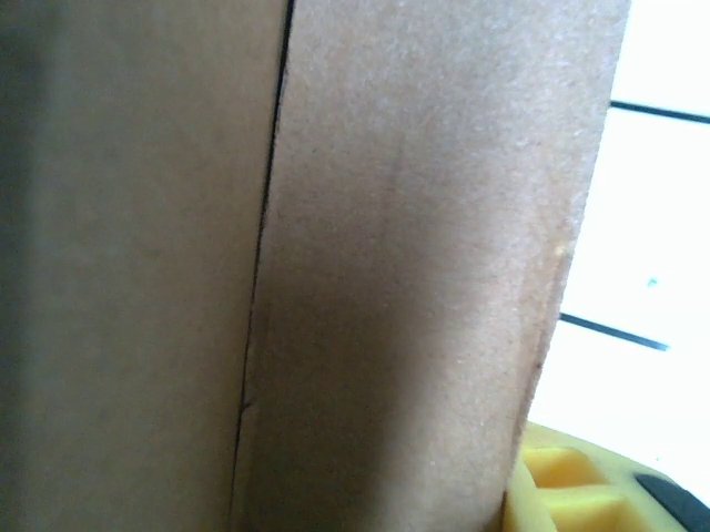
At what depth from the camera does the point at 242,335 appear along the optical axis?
0.054 m

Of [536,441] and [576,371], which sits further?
[576,371]

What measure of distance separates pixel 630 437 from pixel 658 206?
0.100m

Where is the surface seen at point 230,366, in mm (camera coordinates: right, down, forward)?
(-15, 12, 54)

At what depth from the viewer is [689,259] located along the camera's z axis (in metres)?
0.185

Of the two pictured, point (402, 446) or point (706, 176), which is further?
point (706, 176)

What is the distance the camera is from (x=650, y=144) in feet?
0.629

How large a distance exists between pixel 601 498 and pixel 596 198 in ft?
0.553

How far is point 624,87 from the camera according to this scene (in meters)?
0.196

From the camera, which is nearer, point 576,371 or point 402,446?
point 402,446

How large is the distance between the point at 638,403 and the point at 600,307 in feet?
0.141

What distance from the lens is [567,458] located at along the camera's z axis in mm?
68

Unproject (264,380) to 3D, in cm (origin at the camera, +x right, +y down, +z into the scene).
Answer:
(-1.1, 1.4, 5.6)

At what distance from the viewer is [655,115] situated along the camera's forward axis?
0.192 meters

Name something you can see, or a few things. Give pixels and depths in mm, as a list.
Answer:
- brown cardboard (388, 267): 52 mm

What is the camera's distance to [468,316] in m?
0.051

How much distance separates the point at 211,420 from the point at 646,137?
0.216 meters

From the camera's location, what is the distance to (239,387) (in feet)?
0.184
